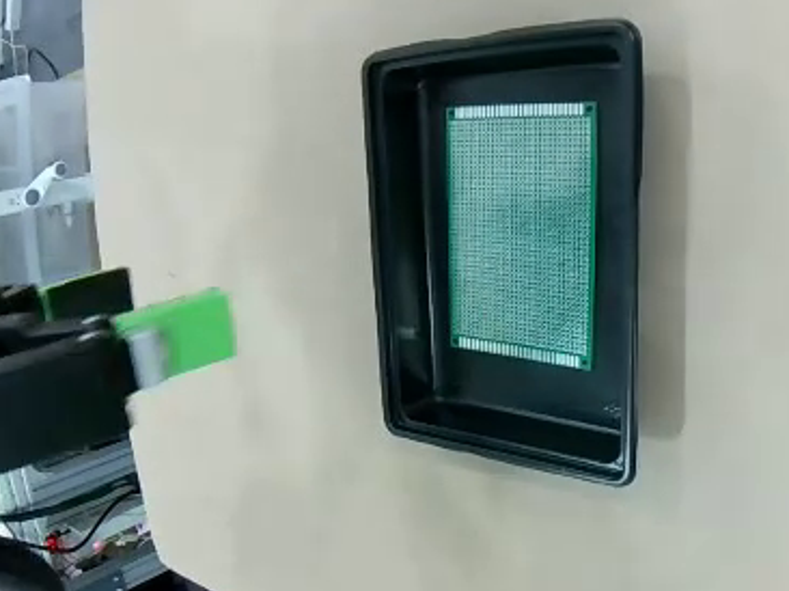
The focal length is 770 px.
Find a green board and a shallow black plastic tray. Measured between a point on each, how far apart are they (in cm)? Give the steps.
Green board: pixel (518, 158), depth ≈ 34.0 cm
Shallow black plastic tray: pixel (548, 417), depth ≈ 37.1 cm
Offset across the image ≈ 11.9 cm
Depth offset = 37.1 - 34.0 = 3.1 cm
Total distance = √(offset across the image² + depth offset²) = √(11.9² + 3.1²) = 12.3 cm
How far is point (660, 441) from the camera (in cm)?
34.1
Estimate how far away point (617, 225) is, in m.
0.321
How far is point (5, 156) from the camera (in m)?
1.479
